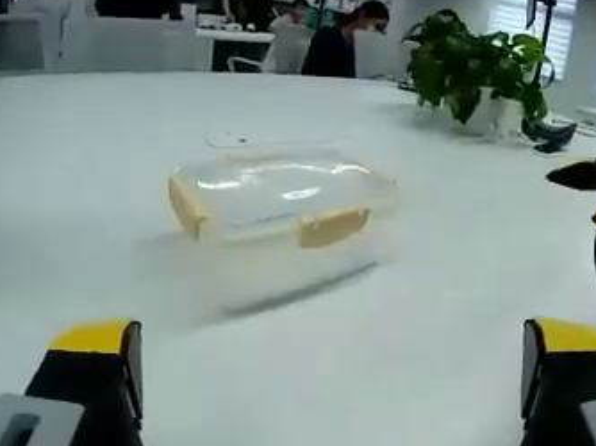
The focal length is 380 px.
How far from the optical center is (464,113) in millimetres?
794

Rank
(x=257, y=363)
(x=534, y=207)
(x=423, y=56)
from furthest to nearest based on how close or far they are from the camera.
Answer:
(x=423, y=56), (x=534, y=207), (x=257, y=363)

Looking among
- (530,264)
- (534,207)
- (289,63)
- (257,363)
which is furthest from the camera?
(289,63)

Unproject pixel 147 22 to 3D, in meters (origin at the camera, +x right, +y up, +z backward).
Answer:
(-0.478, 0.572, -0.959)

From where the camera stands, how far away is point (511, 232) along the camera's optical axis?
412 millimetres

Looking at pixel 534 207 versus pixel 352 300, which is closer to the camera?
pixel 352 300

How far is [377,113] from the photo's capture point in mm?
884

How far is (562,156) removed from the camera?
801mm

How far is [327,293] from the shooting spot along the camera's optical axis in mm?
295

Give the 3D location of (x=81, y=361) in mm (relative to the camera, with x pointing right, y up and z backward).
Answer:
(-58, -39, -84)

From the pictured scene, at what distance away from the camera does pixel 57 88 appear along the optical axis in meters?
0.716

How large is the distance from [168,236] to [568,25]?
5900 mm

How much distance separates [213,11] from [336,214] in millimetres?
5526

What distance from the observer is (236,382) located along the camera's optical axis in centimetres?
21.1

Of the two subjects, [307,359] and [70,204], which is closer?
[307,359]

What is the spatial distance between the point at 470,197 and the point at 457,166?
0.411ft

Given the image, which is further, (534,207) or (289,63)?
(289,63)

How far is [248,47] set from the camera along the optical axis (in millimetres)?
3027

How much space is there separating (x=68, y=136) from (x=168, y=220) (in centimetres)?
28.3

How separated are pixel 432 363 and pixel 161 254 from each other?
0.740ft

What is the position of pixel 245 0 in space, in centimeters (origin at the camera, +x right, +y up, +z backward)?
(-72.9, 267.0, -404.4)

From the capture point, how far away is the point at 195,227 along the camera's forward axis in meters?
0.241

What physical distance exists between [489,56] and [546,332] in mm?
810
